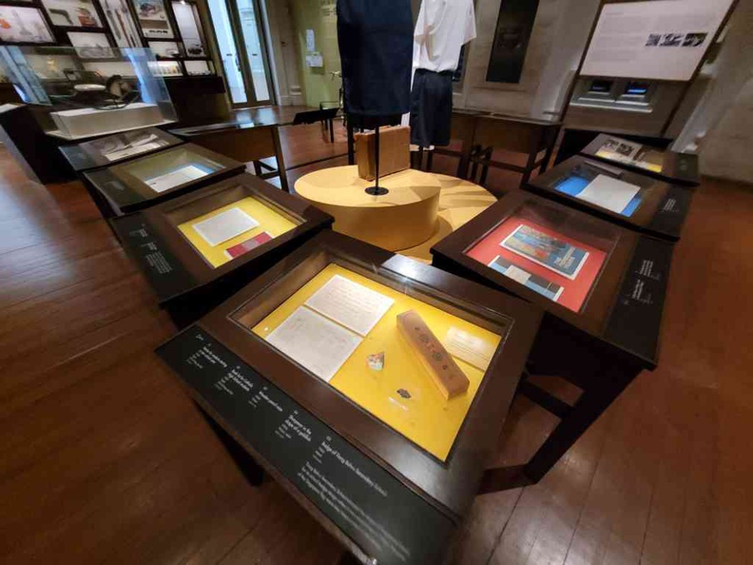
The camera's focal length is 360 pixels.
Please compare the yellow circular platform and the cream colored document at column 314, row 342 and say which is nearer to the camera.
Answer: the cream colored document
What's the range from the camera to the yellow document mat at column 397, row 368?
Answer: 0.90 meters
Less than 0.63 meters between the lens and the point at column 519, row 476? True or false?
Answer: false
Could you work out the distance between the yellow document mat at column 397, row 368 and the cream colored document at column 314, row 342?
Answer: 0.23 meters
